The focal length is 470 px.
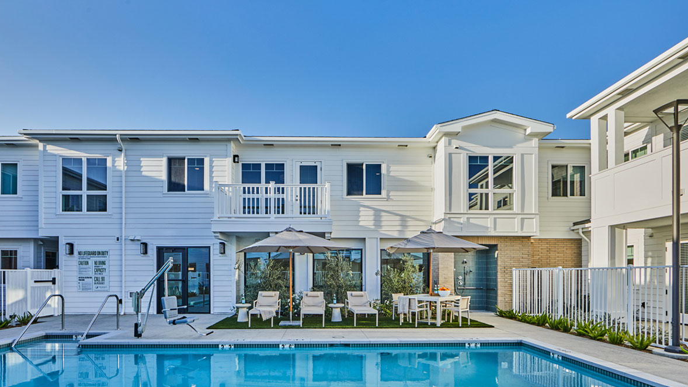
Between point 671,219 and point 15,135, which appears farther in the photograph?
point 15,135

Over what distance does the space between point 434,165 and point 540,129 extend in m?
3.20

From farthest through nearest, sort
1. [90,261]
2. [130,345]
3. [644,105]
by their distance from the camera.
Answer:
[90,261]
[644,105]
[130,345]

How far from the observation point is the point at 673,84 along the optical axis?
1019cm

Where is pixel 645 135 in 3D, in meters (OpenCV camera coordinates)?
(8.28, -1.57, 13.40)

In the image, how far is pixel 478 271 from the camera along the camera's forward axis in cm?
1518

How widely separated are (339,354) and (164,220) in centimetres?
772

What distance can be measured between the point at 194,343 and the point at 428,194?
8754 millimetres

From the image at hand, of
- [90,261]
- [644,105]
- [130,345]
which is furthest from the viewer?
[90,261]

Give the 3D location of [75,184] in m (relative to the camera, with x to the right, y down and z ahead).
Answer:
(-8.11, -0.28, 13.74)

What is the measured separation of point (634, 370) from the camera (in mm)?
6556

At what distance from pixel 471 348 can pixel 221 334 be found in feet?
16.7

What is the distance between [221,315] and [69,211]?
5.57 m

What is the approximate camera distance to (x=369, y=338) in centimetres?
915

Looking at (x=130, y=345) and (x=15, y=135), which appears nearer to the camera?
(x=130, y=345)

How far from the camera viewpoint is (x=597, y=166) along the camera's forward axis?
1238cm

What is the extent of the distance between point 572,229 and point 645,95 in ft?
18.0

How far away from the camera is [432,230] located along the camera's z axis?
12.0m

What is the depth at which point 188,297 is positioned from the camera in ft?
44.5

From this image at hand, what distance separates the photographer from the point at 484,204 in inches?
563

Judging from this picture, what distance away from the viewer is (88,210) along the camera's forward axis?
13.7 metres

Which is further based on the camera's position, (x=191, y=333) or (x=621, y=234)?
(x=621, y=234)

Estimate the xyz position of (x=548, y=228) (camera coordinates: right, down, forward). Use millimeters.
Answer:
(6494, 1133, 15150)
